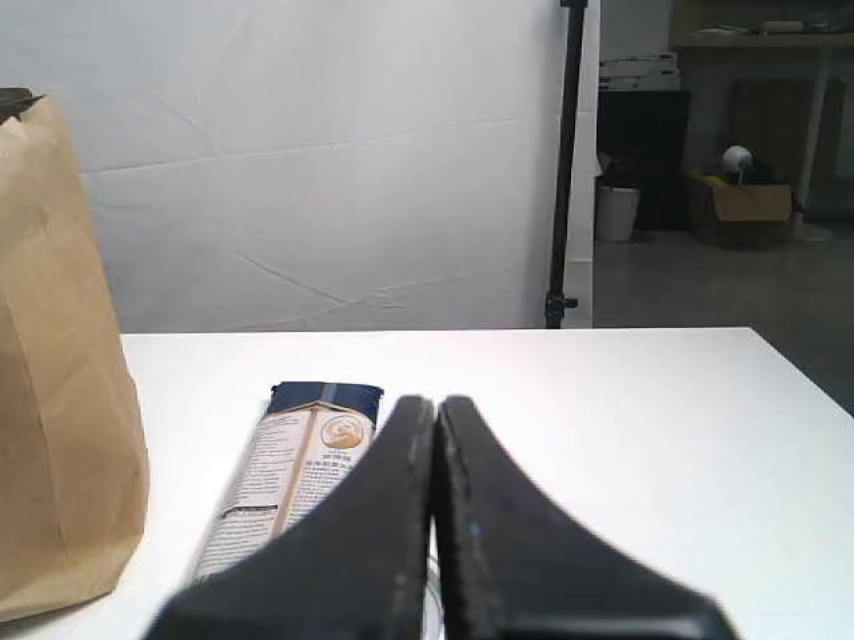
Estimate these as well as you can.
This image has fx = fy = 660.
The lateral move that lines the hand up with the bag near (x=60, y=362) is eighteen centimetres left.
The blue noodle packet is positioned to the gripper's left.
